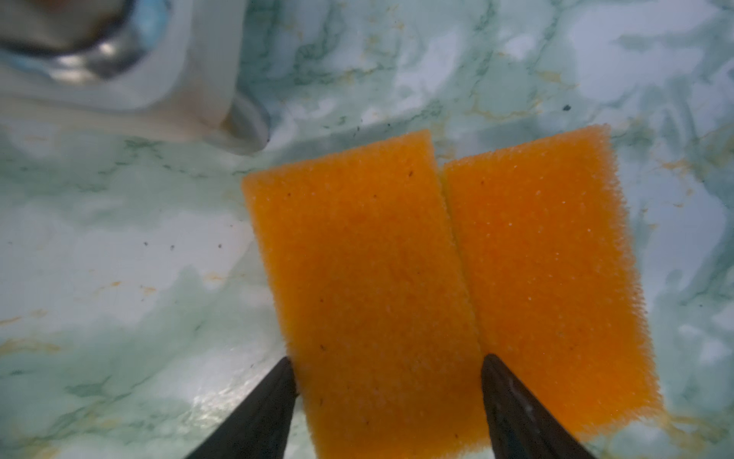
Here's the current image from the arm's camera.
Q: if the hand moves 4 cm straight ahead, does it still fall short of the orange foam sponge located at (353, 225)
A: no
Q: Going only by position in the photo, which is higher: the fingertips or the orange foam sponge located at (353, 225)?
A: In the photo, the orange foam sponge located at (353, 225) appears higher than the fingertips.
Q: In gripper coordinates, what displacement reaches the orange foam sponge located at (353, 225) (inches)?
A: Go 0.4 in to the left, 1.8 in up and 0.7 in forward.
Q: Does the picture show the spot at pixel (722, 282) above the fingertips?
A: Yes.
